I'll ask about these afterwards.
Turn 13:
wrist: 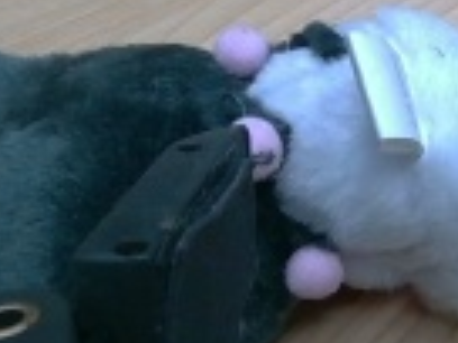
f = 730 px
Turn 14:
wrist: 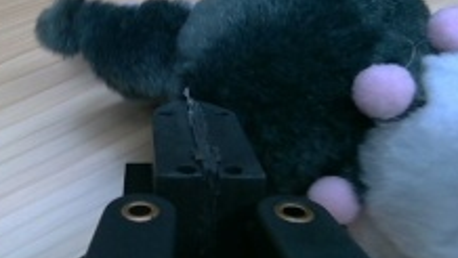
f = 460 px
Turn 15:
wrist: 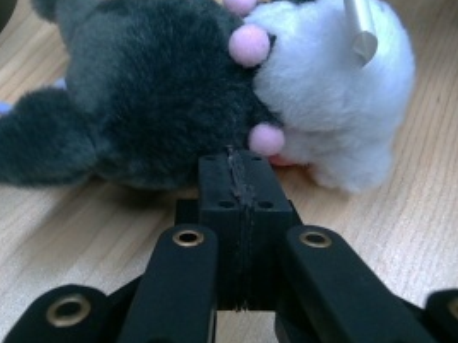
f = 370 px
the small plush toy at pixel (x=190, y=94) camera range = 92 mm
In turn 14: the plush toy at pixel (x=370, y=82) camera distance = 90 mm
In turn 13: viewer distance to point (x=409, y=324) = 148 mm
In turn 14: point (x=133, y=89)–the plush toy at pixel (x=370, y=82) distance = 56 mm
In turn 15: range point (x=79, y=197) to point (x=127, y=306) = 69 mm
